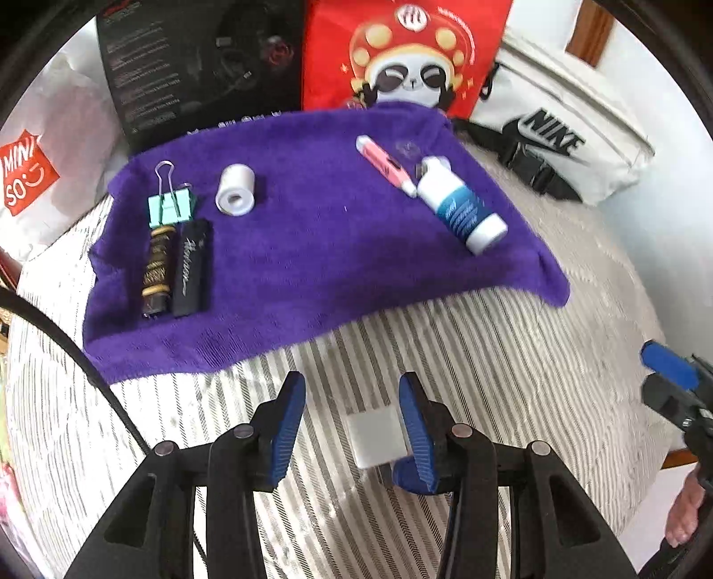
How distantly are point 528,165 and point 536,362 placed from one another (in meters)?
0.253

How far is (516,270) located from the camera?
0.584ft

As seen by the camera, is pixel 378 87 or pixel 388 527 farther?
pixel 378 87

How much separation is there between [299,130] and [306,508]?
309mm

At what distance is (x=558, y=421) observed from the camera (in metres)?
0.155

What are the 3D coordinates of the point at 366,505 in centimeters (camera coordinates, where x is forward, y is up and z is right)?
(12.7, -11.2, 0.9)

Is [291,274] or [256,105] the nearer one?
[291,274]

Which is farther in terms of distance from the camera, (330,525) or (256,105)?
(256,105)

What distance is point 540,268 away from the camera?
7.05 inches

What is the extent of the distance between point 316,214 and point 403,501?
8.20 inches

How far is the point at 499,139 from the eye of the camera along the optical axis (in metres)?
0.279

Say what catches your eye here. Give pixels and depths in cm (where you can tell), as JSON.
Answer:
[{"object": "black-and-gold tube", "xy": [157, 270], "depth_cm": 15.8}, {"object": "red panda bag", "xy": [401, 54]}, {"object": "white tape roll", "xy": [235, 189], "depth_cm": 17.5}, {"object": "black headset box", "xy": [201, 67]}, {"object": "white Nike bag", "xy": [557, 129]}, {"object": "purple towel", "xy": [312, 250], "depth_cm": 18.9}]

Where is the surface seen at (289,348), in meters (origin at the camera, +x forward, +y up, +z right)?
(0.161, -0.023, -0.037)

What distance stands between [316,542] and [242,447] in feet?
0.349

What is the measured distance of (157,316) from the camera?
0.150m

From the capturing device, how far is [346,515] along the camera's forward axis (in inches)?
4.86

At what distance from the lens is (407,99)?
0.248 meters

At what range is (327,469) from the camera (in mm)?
135
